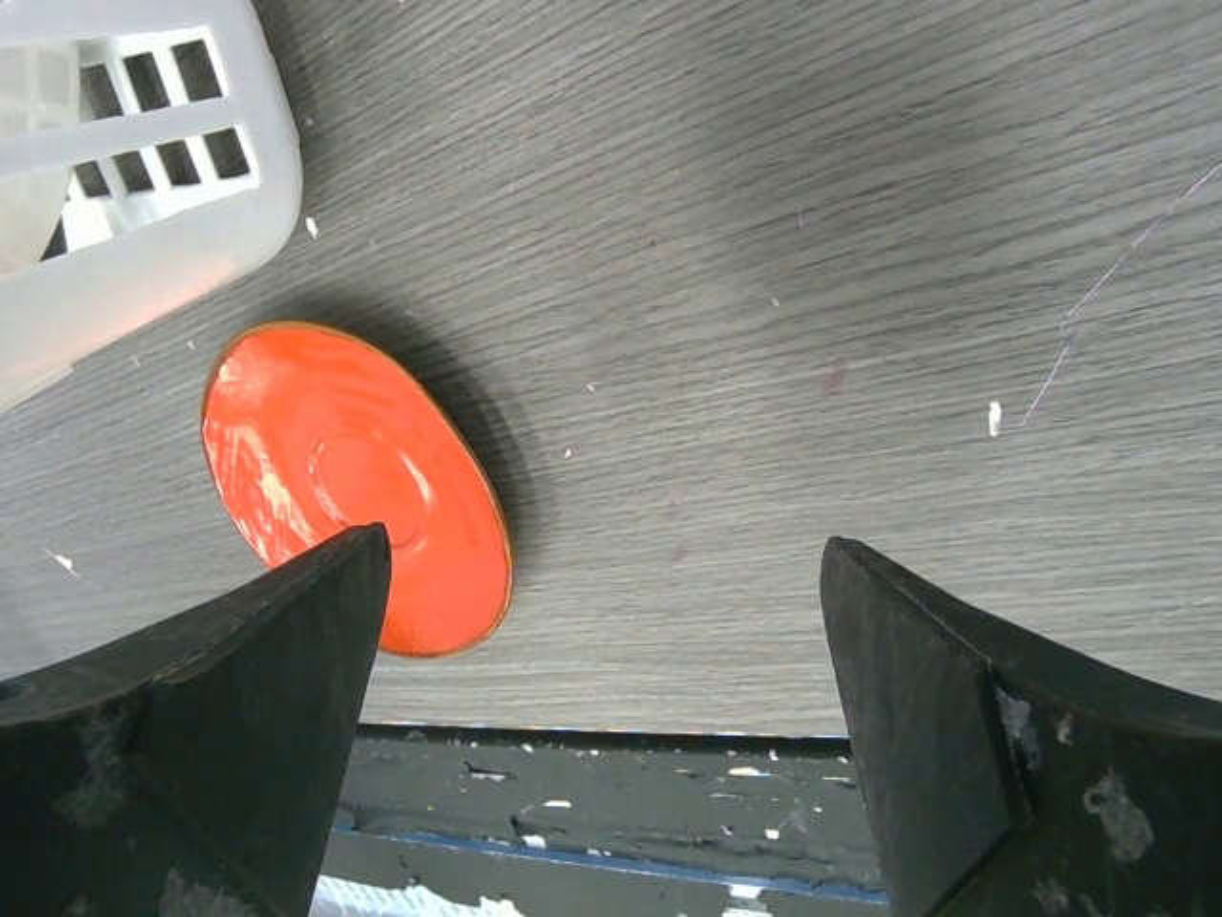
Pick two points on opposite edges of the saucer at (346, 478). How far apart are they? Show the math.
Physical size ~ 11.9 cm
Opposite edges: (232, 344), (483, 641)
Apparent size = sqrt((483 - 232)**2 + (641 - 344)**2) = 389 px
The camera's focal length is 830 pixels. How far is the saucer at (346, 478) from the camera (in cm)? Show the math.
Distance from the camera = focal length * physical size / apparent size = 830 * 11.9 / 389 = 25.4 cm
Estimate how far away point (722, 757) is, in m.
0.273
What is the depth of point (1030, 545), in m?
0.192
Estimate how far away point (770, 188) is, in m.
0.177
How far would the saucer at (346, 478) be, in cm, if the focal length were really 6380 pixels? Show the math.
Distance from the camera = focal length * physical size / apparent size = 6380 * 11.9 / 389 = 195.2 cm
